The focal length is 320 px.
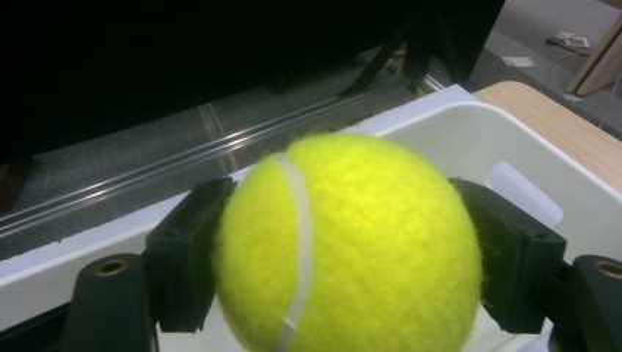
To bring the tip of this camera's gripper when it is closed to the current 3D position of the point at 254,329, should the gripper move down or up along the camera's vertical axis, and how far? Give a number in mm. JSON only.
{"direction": "down", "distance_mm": 26}

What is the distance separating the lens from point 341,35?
45.52 inches

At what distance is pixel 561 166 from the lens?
0.470 feet

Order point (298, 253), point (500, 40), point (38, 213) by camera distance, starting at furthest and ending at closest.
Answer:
point (500, 40) > point (38, 213) > point (298, 253)

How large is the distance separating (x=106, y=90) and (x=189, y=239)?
1057 mm

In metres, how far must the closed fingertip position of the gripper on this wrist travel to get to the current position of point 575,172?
0.11

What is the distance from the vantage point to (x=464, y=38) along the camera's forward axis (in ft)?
3.78

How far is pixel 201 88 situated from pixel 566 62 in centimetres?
166.2

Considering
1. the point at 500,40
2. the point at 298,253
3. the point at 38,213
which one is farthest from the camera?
the point at 500,40

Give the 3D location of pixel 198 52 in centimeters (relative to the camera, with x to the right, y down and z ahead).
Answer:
(-33.6, -37.3, 95.6)

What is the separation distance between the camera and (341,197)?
0.06 m

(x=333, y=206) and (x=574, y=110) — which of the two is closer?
(x=333, y=206)

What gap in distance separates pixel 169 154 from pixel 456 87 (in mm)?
1075

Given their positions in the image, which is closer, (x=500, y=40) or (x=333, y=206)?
(x=333, y=206)

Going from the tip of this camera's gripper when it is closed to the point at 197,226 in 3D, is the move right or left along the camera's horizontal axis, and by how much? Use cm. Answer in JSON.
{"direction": "left", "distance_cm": 3.4}

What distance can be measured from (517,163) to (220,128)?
3.923 ft

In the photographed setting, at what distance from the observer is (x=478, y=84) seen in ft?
4.67

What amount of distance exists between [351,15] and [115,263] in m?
1.20

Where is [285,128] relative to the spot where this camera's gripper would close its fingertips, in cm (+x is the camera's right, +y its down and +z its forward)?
(-10.6, -19.0, 112.4)

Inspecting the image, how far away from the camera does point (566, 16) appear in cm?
177.8

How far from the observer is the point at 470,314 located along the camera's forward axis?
6.9 centimetres

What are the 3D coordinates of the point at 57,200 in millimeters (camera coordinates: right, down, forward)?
(-821, 80, 1029)

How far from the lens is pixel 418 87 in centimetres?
138.8

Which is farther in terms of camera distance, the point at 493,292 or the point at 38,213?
the point at 38,213

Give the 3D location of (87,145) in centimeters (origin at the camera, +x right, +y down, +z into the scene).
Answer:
(-84.7, -11.3, 120.2)

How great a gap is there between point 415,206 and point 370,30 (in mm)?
1262

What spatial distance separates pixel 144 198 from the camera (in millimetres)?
1053
